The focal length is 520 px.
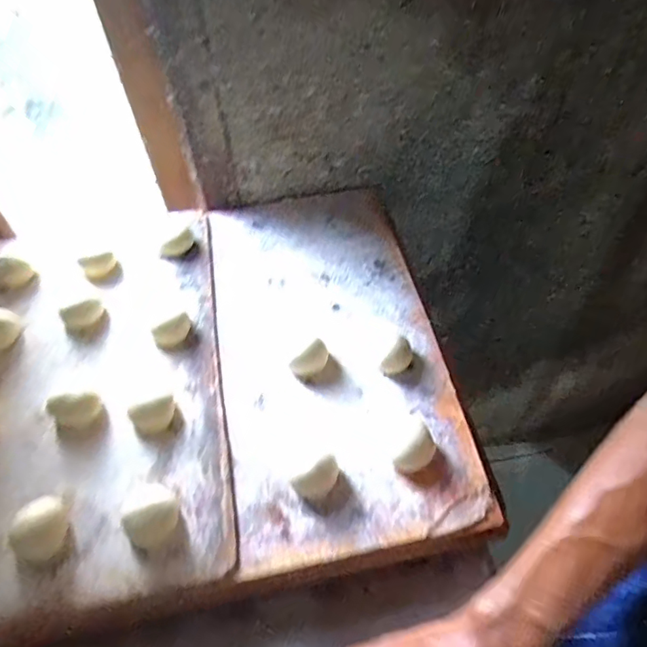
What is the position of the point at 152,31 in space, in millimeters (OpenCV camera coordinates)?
(-169, -289, 517)

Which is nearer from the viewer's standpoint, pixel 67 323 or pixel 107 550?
pixel 107 550

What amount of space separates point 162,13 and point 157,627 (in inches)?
21.57

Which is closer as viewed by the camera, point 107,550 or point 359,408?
point 107,550

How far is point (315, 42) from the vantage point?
54.5 centimetres

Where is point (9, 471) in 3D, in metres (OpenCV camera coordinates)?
(-0.279, 0.132, 0.464)

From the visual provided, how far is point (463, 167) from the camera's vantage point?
683 millimetres

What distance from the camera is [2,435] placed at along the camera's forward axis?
48.0cm

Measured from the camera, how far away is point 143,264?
0.605m

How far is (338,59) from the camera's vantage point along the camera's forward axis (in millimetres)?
564

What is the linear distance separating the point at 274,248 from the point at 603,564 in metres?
0.435

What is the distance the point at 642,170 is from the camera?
65.2 centimetres

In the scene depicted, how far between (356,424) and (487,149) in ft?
1.335

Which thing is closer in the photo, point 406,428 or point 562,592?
point 562,592

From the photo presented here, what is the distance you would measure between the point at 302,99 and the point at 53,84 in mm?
324

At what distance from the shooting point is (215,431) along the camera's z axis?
1.552 feet

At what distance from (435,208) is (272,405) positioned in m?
0.397

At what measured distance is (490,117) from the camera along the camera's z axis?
0.630 m

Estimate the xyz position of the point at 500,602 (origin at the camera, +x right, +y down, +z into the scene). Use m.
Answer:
(0.121, 0.190, 0.357)

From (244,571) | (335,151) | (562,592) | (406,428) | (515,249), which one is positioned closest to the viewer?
(562,592)

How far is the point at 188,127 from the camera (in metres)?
0.584

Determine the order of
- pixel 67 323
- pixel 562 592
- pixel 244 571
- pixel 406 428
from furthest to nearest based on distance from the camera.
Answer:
pixel 67 323 > pixel 406 428 > pixel 244 571 > pixel 562 592

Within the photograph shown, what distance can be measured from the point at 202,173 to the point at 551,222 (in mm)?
483
